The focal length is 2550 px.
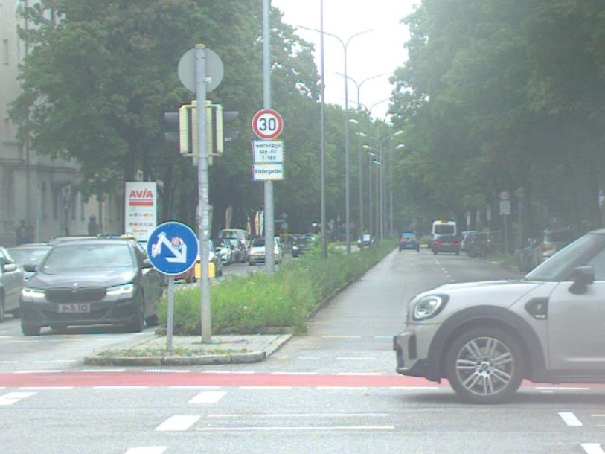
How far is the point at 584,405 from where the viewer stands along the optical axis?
70.5 ft

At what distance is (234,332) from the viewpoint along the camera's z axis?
1325 inches

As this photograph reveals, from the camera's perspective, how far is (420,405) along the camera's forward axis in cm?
2164

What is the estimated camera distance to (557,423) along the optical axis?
781 inches

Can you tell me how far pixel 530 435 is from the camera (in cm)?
1859

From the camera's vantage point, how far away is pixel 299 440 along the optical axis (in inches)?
725

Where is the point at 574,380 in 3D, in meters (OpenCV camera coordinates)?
(2.32, 1.30, 21.67)

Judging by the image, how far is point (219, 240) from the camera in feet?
95.7

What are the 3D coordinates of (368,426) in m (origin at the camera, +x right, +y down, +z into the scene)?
(0.51, 1.53, 19.68)

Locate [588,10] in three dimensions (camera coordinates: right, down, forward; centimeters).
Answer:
(519, -393, 4629)

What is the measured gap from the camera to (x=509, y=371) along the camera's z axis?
2202 cm

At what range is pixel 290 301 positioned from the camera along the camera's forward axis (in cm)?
3713
